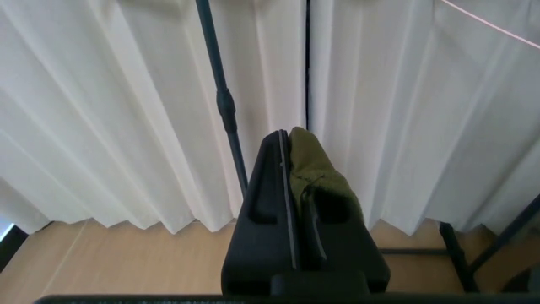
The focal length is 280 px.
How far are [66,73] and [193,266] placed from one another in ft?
2.834

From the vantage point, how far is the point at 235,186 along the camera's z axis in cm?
104.1

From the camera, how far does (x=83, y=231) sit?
1.351 meters

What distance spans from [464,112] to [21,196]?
1.727m

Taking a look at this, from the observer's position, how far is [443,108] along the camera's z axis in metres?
0.723

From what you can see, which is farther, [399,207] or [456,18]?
[399,207]

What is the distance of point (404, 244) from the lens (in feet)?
3.715

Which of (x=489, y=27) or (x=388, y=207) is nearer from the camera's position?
(x=489, y=27)

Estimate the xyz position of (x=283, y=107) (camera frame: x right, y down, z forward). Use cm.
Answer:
(4.1, -11.9, 75.4)

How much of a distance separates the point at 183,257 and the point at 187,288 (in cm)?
13.8

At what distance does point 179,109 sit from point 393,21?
0.555 m

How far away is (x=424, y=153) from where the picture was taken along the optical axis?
842 mm

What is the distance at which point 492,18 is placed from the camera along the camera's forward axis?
55.1cm

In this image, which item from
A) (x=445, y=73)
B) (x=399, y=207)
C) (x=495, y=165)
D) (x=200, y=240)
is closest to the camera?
(x=445, y=73)

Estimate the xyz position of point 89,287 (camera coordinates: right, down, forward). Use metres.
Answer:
(-0.763, 0.585, 1.163)

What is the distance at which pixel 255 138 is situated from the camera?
2.833 ft

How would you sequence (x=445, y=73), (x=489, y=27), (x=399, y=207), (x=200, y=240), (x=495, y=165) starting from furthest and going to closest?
(x=200, y=240) → (x=399, y=207) → (x=495, y=165) → (x=445, y=73) → (x=489, y=27)

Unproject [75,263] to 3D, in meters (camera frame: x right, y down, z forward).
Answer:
(-0.881, 0.517, 1.244)

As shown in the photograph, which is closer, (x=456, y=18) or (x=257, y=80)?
(x=456, y=18)

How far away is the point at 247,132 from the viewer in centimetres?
83.2

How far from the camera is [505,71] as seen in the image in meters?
0.642

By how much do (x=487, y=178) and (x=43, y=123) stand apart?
144.5 cm

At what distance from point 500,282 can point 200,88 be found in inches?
48.97
